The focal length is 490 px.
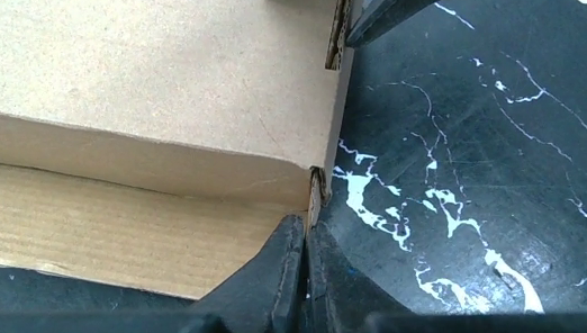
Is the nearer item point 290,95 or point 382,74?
point 290,95

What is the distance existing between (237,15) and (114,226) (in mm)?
88

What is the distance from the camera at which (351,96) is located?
0.197 metres

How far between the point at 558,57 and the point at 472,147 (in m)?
0.055

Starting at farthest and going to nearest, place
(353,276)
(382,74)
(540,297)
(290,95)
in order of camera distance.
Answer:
(382,74), (540,297), (290,95), (353,276)

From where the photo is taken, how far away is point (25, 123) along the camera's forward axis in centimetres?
14.5

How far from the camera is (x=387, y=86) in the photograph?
197mm

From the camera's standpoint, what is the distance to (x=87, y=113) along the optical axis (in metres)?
0.142

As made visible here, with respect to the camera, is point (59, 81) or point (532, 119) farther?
point (532, 119)

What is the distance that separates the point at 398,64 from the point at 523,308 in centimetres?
10.6

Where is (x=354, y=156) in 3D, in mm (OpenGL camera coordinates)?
(24, 4, -190)

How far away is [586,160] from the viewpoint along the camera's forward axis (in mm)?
185

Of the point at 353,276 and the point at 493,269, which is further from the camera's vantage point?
the point at 493,269

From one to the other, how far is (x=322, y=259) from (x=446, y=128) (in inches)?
4.16

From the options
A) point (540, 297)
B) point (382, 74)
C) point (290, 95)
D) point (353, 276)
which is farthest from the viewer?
point (382, 74)

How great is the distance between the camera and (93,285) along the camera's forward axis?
182mm

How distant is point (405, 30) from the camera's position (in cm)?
20.3

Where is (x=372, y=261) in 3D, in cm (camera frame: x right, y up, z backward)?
(3.0, -3.5, -18.0)

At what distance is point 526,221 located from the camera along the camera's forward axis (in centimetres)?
18.0

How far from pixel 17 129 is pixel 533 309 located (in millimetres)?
184

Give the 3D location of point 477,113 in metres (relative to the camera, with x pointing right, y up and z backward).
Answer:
(0.074, 0.021, -0.192)

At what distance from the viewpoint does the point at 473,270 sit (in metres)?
0.177
